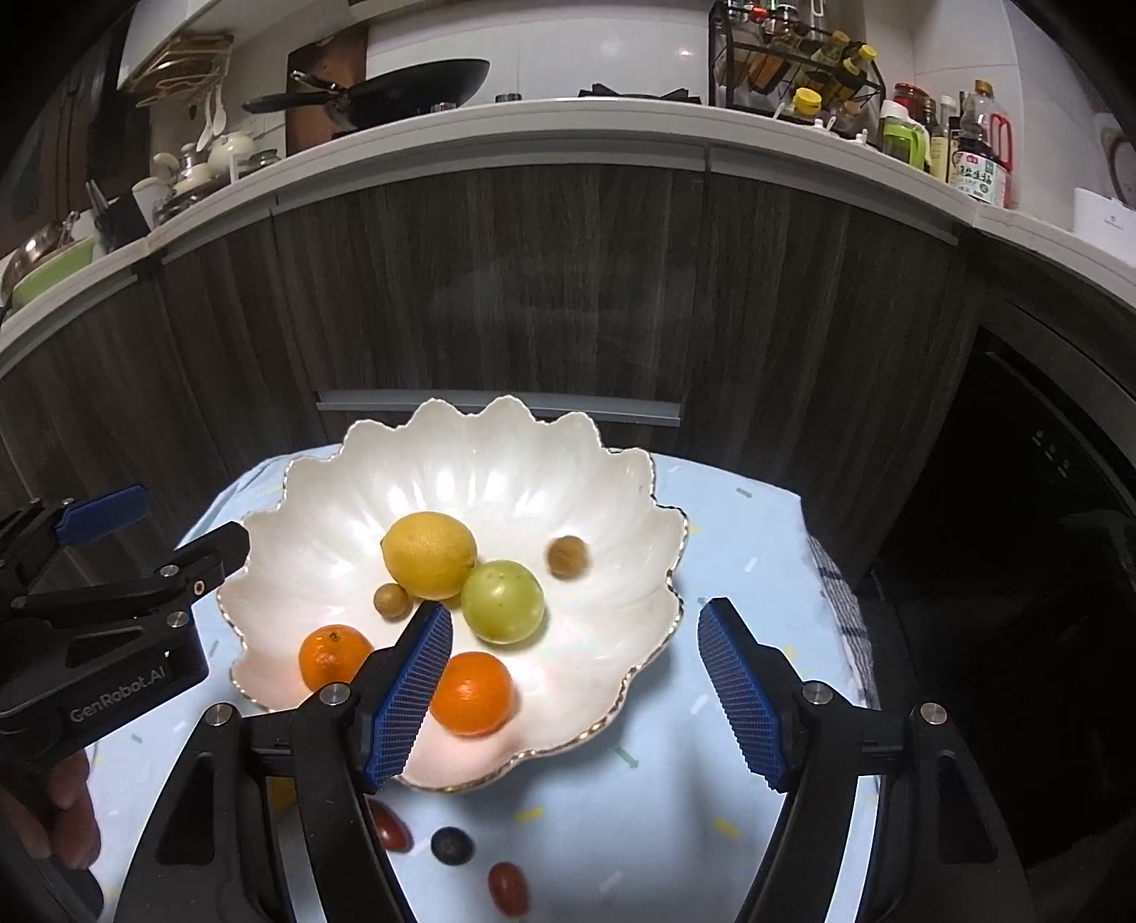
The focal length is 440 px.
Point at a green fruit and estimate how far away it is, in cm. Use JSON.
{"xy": [503, 597], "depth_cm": 23.1}
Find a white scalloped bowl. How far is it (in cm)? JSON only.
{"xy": [526, 482], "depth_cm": 33.7}
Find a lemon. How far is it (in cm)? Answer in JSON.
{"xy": [427, 549], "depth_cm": 24.6}
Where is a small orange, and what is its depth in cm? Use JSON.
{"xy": [475, 696], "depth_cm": 18.9}
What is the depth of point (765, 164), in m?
0.352
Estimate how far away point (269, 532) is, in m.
0.251
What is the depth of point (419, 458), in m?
0.338
